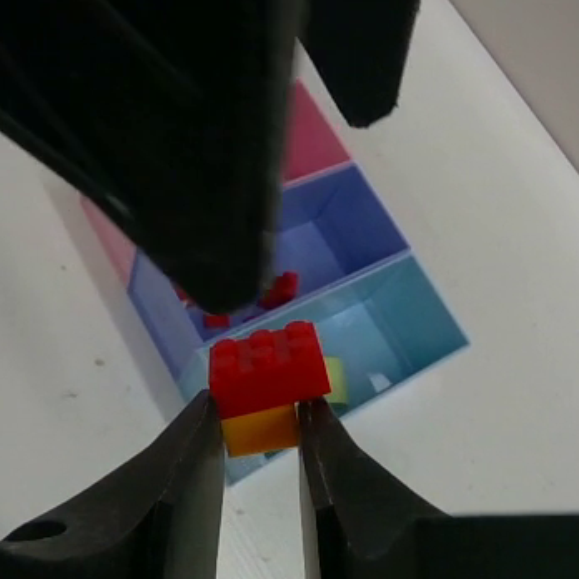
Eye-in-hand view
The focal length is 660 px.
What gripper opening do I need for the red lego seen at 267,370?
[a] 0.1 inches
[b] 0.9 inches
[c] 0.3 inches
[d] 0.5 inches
b
